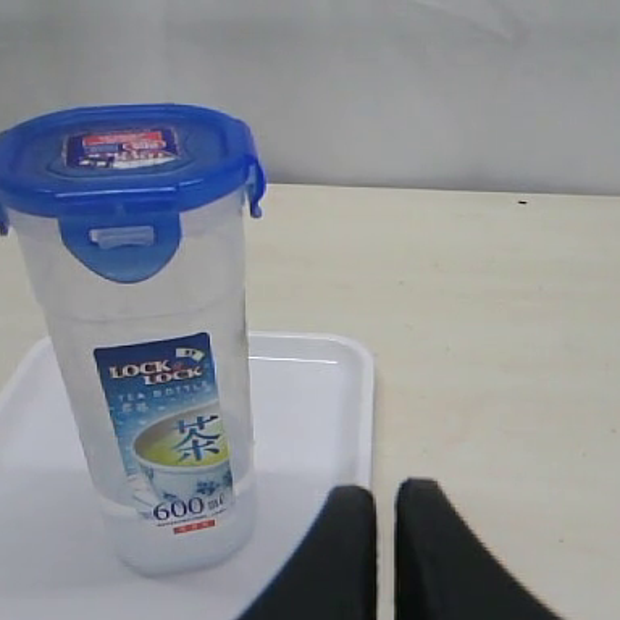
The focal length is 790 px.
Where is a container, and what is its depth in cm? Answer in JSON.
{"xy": [120, 197], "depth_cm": 22.7}
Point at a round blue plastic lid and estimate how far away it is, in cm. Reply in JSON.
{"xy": [120, 160], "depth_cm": 24.8}
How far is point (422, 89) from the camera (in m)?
0.64
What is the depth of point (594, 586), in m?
0.34
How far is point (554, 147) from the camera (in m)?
0.66
